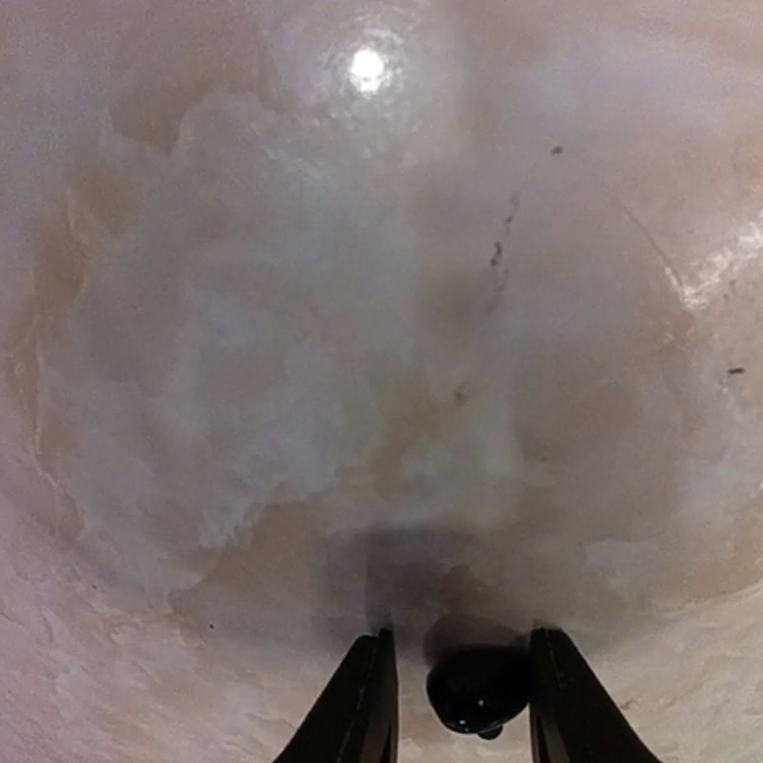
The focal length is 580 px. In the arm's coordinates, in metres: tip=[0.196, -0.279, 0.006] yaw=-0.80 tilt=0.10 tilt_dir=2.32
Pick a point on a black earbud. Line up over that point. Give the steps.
Black earbud: pixel (476, 692)
Going straight down, the gripper lands at: (460, 657)
Offset right in the image ≈ 0.004 m
Offset up in the image ≈ -0.003 m
Image right, in the arm's axes = (cos(yaw), sin(yaw)) = (cos(-0.80), sin(-0.80)) = (0.697, -0.717)
Image up, in the arm's axes = (-sin(yaw), cos(yaw)) = (0.717, 0.697)
Move = offset right × image right + offset up × image up = 0.004 × (0.697, -0.717) + (-0.003) × (0.717, 0.697) = (0.001, -0.005) m
Target = tip + move = (0.196, -0.279) + (0.001, -0.005) = (0.197, -0.284) m
Distance to move = √(0.001² + (-0.005)²) = 0.005 m
Lined up already (within 0.02 m)? 0.005 < 0.02, so yes
